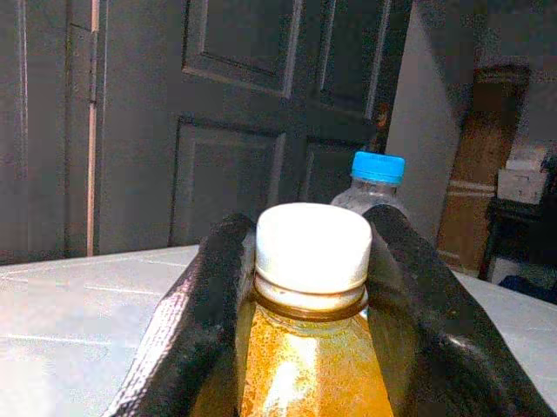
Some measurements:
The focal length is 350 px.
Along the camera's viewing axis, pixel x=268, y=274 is 82 mm out.
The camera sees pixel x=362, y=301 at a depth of 87 mm.
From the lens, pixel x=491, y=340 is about 61 mm away.
